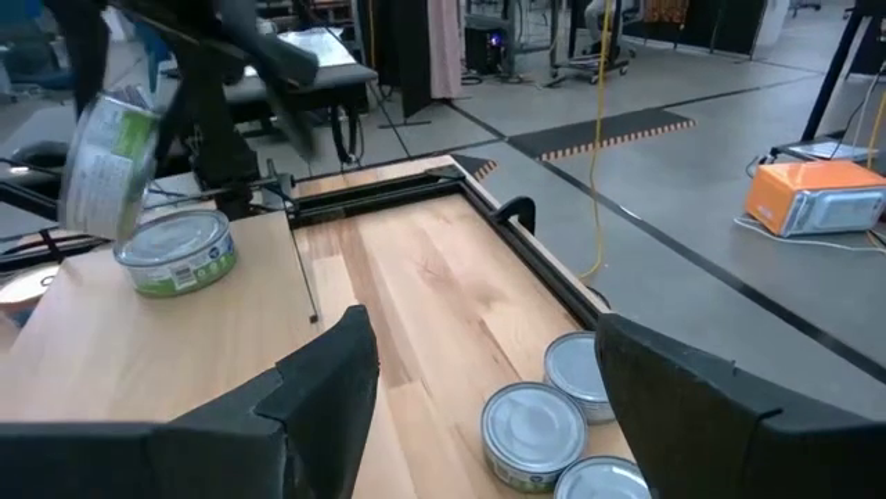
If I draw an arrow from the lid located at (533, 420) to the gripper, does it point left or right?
Left.
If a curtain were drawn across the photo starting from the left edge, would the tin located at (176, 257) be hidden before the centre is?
Yes.
